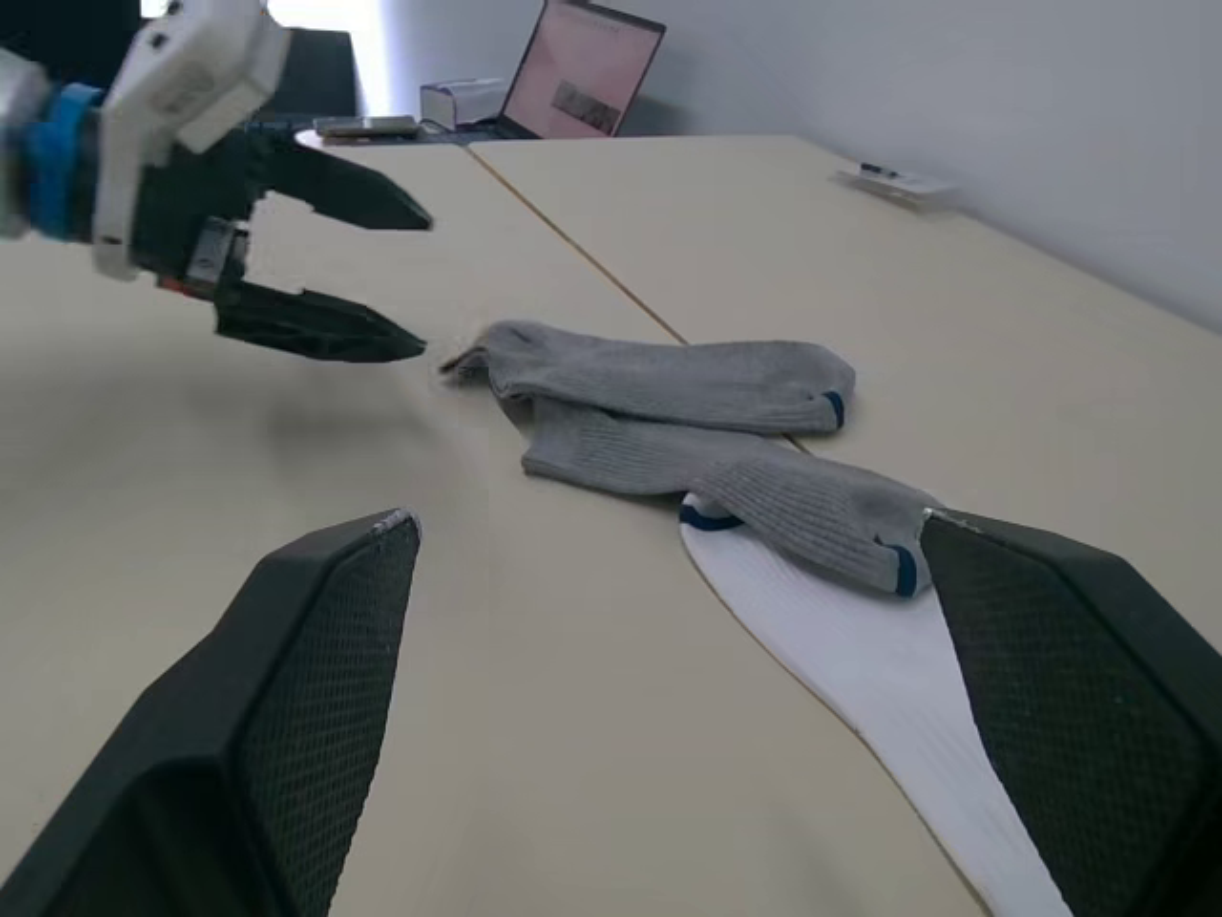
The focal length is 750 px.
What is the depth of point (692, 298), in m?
0.468
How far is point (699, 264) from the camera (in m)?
0.518
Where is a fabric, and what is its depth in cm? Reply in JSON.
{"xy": [875, 658], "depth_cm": 25.0}
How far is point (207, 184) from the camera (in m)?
0.258
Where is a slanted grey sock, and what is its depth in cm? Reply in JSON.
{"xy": [757, 386], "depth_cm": 36.5}
